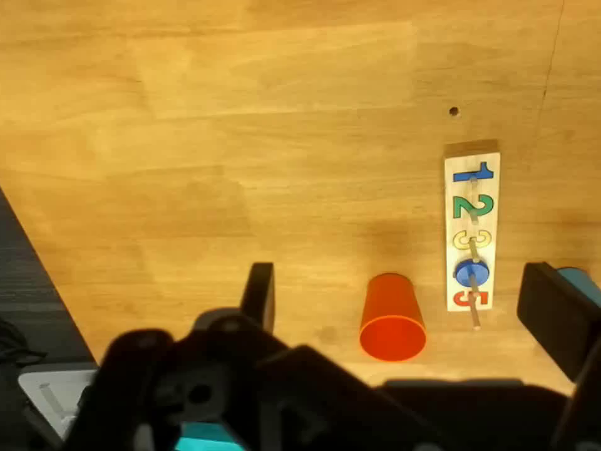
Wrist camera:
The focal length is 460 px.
**Question:** Which is nearest the camera out of pixel (539, 156) and pixel (509, 421)? Reply in plain English.
**Answer:** Should be pixel (509, 421).

**Question:** Quick one: pixel (288, 401) nearer the lens than pixel (425, 28)? (Y/N)
**Answer:** Y

**Question:** Give me the range from the camera to pixel (5, 279). Roughly is fine. Reply in plain English.
**Answer:** The camera is 170 cm from pixel (5, 279).

**Question:** how far away is pixel (553, 386) from the camera in this shot
Roughly is fine. Reply in plain English.
**Answer:** Approximately 64 cm.

**Question:** From this vantage point, how far off is pixel (50, 261)? Roughly is fine. Reply in plain English.
**Answer:** Estimated at 63 cm.

**Question:** Please estimate how far pixel (425, 28) lies from pixel (288, 401). Roughly is fine. Reply in plain English.
**Answer:** My estimate is 40 cm.

